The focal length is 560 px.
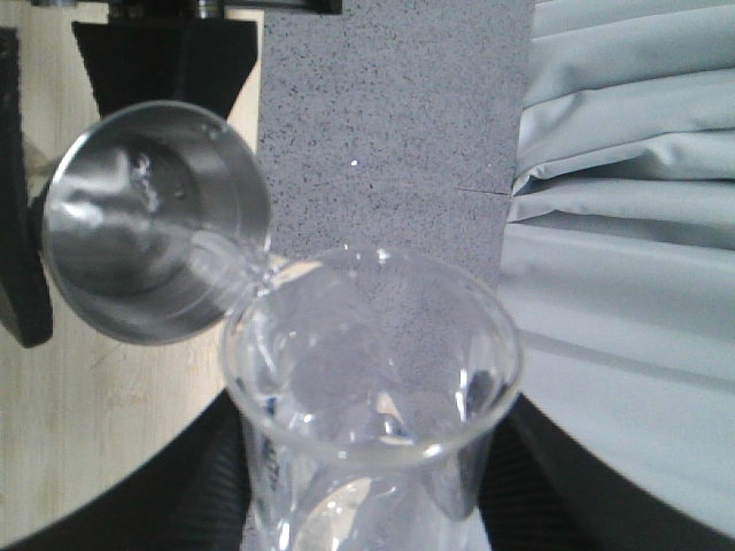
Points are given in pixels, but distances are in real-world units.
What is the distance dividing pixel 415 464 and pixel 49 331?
88 mm

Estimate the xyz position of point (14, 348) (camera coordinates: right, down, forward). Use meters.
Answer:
(-0.142, 0.034, 0.226)

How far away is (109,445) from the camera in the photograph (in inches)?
10.33

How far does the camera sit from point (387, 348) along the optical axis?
13.1 centimetres

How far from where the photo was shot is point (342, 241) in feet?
1.268

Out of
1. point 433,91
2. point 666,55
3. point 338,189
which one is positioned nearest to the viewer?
point 338,189

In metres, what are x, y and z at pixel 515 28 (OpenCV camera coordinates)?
(0.130, -0.214, 0.514)

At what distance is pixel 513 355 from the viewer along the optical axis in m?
0.364

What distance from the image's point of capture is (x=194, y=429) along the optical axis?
90 mm

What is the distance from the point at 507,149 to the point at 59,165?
1.607 feet

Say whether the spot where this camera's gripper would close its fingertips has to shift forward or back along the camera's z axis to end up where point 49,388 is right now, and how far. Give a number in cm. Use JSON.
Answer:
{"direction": "forward", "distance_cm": 12.1}

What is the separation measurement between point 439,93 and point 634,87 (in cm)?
17.8

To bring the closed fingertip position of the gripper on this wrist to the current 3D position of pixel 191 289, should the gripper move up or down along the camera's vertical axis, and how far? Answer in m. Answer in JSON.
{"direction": "up", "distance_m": 0.026}

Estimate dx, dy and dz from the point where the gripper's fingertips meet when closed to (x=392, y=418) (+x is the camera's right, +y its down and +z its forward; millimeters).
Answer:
(4, 3, 8)

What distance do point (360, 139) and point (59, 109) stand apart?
0.197 meters

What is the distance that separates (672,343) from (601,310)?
0.064 meters

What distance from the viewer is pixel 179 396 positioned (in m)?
0.286

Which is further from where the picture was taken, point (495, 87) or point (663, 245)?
point (495, 87)

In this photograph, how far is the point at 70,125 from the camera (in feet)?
0.750

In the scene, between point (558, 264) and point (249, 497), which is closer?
point (249, 497)

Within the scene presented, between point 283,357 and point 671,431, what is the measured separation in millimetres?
494

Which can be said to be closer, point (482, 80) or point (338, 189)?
point (338, 189)

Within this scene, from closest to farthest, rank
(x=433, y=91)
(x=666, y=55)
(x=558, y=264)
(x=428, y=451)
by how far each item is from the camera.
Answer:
(x=428, y=451) < (x=433, y=91) < (x=666, y=55) < (x=558, y=264)

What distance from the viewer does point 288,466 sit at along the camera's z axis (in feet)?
0.346

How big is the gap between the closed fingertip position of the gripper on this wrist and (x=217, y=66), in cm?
8.4

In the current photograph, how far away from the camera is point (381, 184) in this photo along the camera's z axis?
0.408 metres

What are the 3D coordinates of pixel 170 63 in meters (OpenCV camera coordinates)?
(-0.043, -0.043, 0.121)
